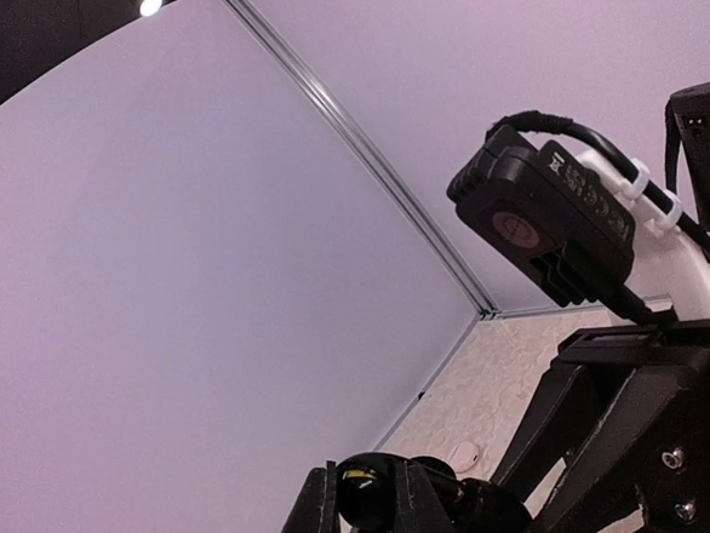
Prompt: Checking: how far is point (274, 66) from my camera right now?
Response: 80.7 cm.

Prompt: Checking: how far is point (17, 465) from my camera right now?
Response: 48.4 cm.

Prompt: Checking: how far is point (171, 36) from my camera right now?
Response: 71.7 cm.

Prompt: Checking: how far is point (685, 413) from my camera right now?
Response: 7.9 cm.

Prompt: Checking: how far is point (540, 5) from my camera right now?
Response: 43.9 cm.

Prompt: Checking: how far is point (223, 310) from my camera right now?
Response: 69.1 cm.

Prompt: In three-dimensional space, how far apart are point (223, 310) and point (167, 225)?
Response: 17.2 cm.

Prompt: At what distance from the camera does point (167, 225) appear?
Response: 67.1 cm.

